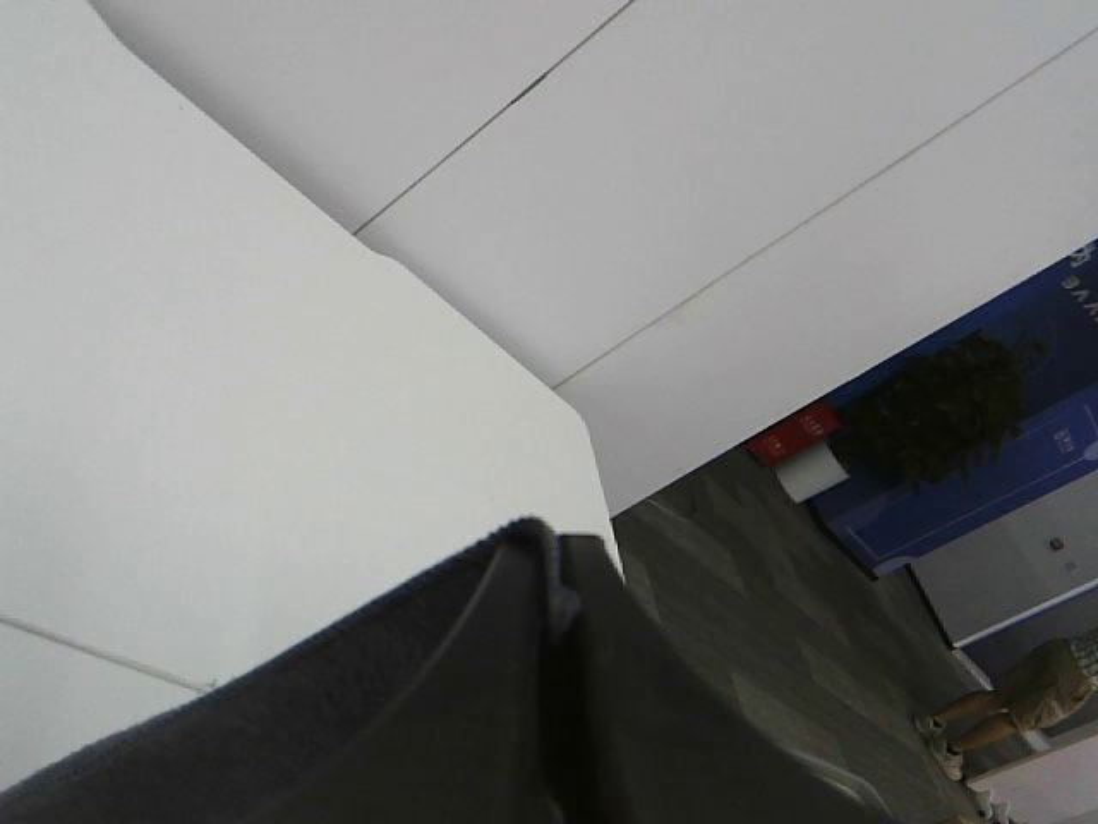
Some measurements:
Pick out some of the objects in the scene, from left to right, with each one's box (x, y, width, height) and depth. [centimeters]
1. red box: [745, 400, 94, 65]; 504.0 cm
2. green potted plant: [834, 333, 206, 156]; 488.5 cm

